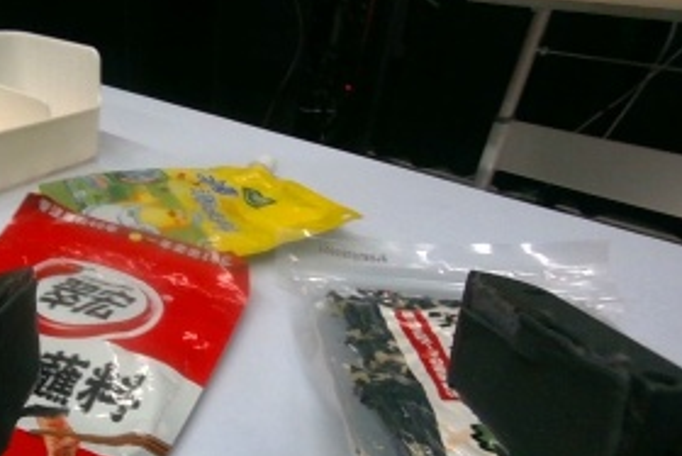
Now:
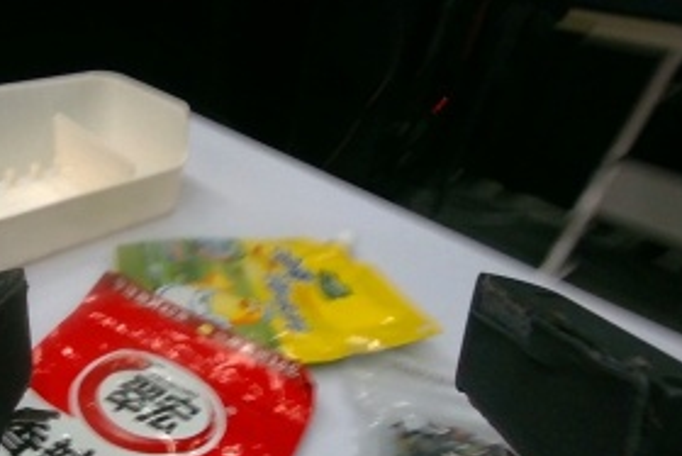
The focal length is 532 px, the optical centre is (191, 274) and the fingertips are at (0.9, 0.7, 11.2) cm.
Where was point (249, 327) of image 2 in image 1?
[178, 231]
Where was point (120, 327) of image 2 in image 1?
[49, 242]
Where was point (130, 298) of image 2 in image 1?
[56, 217]
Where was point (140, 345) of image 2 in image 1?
[70, 254]
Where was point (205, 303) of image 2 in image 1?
[133, 216]
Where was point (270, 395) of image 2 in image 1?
[205, 283]
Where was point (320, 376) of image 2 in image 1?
[253, 265]
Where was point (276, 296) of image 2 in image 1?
[202, 207]
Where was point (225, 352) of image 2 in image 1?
[156, 254]
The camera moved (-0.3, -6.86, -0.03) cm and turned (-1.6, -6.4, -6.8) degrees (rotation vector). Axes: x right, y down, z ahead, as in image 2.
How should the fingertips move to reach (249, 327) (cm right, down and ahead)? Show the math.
Match in image 1: (178, 231)
Lens distortion: small
Corrected for the turn = (178, 231) rotated by (1.6, 6.4, 6.8) degrees = (244, 218)
Parallax in y = 218 - 327 = -109 px
Pixels from centre = 218 - 274 = -56 px
Depth = (focal length × move down - pixels from centre × move ahead) / parallax = (532 × (-6.86) - (-56) × (-0.03)) / (-109) = (-3649.52 - 1.68) / (-109) = -3651.2 / (-109) = 33.5 cm
Right of the camera = (x - centre x) × depth / focal length = (249 - 191) × 33.5 / 532 = 3.7 cm
Down from the camera = (y - centre y) × depth / focal length = (327 - 274) × 33.5 / 532 = 3.3 cm
From the fingertips = (right, down, depth) - fingertips = (3.7, 3.3, 33.5) - (0.9, 0.7, 11.2) = (2.8, 2.6, 22.3) cm
If I closed now, would that point be between the fingertips? no
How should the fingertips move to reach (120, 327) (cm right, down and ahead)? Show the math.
Match in image 1: (49, 242)
Lens distortion: small
Corrected for the turn = (49, 242) rotated by (1.6, 6.4, 6.8) degrees = (116, 215)
Parallax in y = 215 - 327 = -112 px
Pixels from centre = 215 - 274 = -59 px
Depth = (focal length × move down - pixels from centre × move ahead) / parallax = (532 × (-6.86) - (-59) × (-0.03)) / (-112) = (-3649.52 - 1.77) / (-112) = -3651.29 / (-112) = 32.6 cm
Right of the camera = (x - centre x) × depth / focal length = (120 - 191) × 32.6 / 532 = -4.4 cm
Down from the camera = (y - centre y) × depth / focal length = (327 - 274) × 32.6 / 532 = 3.2 cm
From the fingertips = (right, down, depth) - fingertips = (-4.4, 3.2, 32.6) - (0.9, 0.7, 11.2) = (-5.3, 2.5, 21.4) cm
If I closed now, would that point be between the fingertips? no
